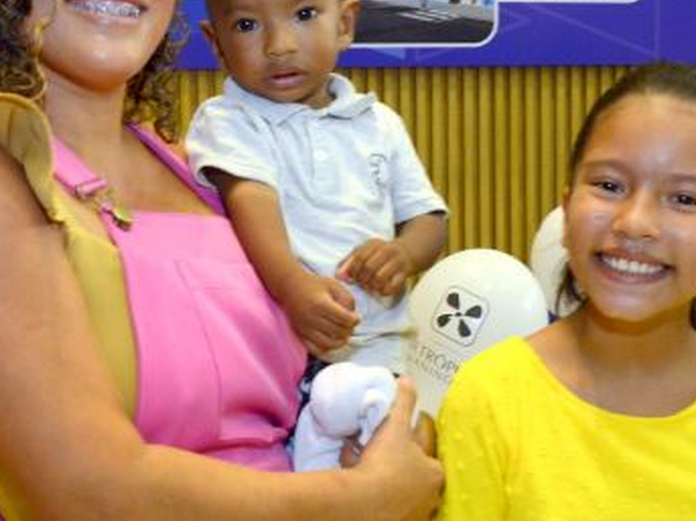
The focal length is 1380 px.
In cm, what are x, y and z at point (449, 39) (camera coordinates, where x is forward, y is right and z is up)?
(491, 36, 79)

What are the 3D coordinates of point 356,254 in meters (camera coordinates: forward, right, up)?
(1.95, 0.01, 0.01)

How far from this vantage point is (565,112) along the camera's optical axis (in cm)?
518

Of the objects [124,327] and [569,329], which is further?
[569,329]

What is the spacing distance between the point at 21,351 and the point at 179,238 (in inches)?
11.2

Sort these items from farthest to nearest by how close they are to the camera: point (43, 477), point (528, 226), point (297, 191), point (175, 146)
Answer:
point (528, 226) > point (297, 191) > point (175, 146) > point (43, 477)

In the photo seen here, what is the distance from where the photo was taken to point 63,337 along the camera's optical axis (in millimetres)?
1245

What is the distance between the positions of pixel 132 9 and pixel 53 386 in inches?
16.9

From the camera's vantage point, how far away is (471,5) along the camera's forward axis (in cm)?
493

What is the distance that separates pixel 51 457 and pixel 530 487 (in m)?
0.66

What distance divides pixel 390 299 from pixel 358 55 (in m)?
2.95

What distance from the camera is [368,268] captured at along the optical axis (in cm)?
194

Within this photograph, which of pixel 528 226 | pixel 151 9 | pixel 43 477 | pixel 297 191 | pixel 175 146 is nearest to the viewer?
pixel 43 477

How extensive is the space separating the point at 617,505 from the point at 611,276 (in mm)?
276

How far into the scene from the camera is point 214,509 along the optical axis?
129 centimetres

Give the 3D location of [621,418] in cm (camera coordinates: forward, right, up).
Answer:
(169, 34, -19)

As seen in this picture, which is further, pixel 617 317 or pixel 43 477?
pixel 617 317

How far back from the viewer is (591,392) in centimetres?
173

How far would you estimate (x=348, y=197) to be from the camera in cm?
207

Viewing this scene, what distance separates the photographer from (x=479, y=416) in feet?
5.57

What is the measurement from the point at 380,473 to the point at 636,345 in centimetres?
46

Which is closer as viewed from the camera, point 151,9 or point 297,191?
point 151,9

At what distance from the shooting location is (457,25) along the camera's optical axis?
4.92 meters
